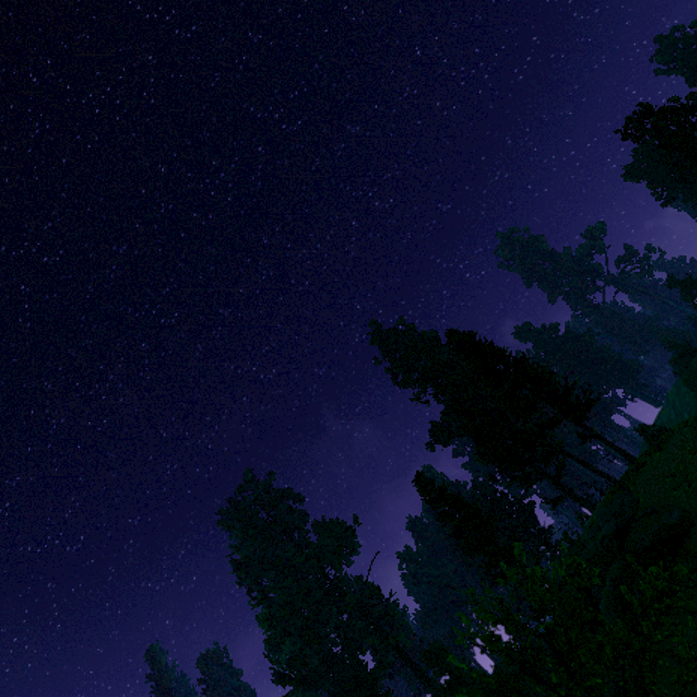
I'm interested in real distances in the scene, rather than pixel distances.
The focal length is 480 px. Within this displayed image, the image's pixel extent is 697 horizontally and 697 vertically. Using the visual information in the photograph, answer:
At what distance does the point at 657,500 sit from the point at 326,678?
71.0 meters

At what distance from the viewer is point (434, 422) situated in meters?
66.6

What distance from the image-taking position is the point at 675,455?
26.6 metres

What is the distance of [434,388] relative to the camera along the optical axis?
64968 mm

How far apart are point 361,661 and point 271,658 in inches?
638

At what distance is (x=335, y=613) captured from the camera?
78.9 m

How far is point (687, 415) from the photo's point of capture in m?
73.7

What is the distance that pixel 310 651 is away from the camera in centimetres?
7238

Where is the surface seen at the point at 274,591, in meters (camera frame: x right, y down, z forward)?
(-12.08, 38.96, 75.78)

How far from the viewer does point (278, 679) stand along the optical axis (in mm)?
75287

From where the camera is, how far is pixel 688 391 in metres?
73.7

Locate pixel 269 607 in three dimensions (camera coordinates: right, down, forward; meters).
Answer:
(-12.37, 40.19, 73.11)

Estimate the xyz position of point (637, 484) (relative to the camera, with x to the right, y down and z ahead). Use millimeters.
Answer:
(16481, 7828, 28302)

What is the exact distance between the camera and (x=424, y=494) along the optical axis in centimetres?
4871
